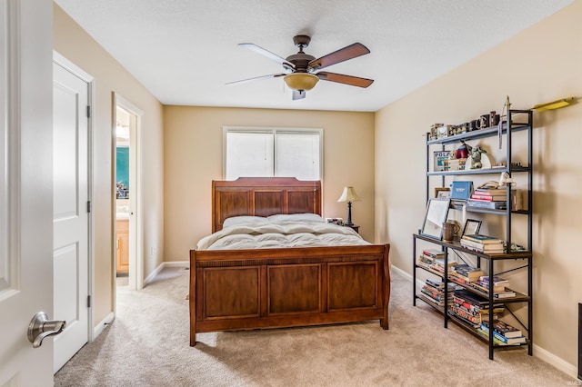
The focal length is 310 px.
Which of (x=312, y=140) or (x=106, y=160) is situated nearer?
(x=106, y=160)

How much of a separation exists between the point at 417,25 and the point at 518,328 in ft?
8.39

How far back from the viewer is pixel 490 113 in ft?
8.57

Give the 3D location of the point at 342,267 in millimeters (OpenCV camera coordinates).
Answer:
(457, 659, 2760)

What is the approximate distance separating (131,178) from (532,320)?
14.0 feet

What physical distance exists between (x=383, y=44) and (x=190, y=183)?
3471 mm

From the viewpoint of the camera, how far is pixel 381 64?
3.19 meters

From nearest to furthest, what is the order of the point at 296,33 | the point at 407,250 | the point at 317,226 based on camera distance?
1. the point at 296,33
2. the point at 317,226
3. the point at 407,250

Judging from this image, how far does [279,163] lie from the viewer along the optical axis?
16.7ft

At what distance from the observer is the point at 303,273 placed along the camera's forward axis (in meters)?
2.72

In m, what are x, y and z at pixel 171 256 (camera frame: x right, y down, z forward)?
(-1.90, 1.01, 4.94)

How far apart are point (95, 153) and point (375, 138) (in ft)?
13.6

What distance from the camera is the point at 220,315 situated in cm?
259

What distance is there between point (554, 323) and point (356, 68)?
279 cm

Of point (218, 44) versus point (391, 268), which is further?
point (391, 268)

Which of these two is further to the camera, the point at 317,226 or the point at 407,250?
the point at 407,250

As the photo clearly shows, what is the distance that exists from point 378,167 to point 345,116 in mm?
1032

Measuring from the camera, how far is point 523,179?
2482 mm

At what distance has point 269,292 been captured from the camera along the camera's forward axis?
2.67 meters

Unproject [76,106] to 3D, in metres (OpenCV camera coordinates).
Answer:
(-1.65, -0.67, 2.39)

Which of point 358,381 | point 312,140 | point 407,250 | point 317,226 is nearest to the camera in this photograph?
point 358,381

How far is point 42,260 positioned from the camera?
31.2 inches

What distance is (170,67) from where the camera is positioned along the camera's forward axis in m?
3.30
